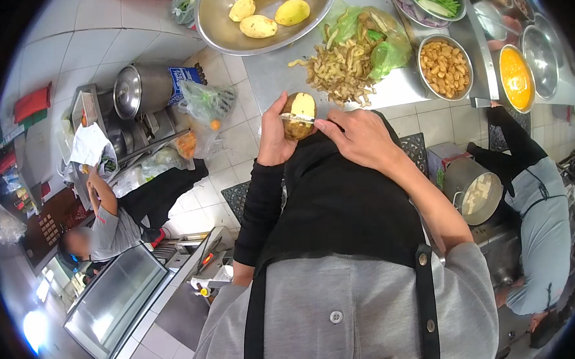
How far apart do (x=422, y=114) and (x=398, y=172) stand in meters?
1.232

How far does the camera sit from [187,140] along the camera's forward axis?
1.584 meters

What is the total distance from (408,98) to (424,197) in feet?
1.007

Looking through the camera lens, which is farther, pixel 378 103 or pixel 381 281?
pixel 378 103

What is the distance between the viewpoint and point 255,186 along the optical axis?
37.8 centimetres

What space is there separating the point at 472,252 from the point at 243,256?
43.6cm

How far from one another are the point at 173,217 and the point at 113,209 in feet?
5.591

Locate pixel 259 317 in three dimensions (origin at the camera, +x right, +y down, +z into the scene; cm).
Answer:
(-3.2, 15.0, 17.8)

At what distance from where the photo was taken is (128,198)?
35.17 inches

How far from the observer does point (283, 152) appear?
36.8 cm

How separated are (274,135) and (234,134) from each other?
1361 mm

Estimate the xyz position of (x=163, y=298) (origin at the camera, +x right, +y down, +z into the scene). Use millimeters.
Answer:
(-973, 910, 1115)

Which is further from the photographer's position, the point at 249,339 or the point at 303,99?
the point at 303,99

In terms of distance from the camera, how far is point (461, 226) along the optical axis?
26.8cm

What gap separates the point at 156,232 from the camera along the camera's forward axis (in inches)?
42.23

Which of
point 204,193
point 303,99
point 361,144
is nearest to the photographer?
point 361,144

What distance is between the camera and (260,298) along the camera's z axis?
0.201 meters

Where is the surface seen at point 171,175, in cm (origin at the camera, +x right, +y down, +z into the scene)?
(-82.9, -3.3, 125.8)

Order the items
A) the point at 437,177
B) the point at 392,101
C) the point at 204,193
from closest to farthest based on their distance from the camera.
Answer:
the point at 392,101
the point at 437,177
the point at 204,193

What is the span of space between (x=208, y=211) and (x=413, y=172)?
204.7cm

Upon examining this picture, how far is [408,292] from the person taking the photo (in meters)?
0.150

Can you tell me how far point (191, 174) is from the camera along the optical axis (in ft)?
5.139

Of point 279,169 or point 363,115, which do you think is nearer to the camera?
point 363,115
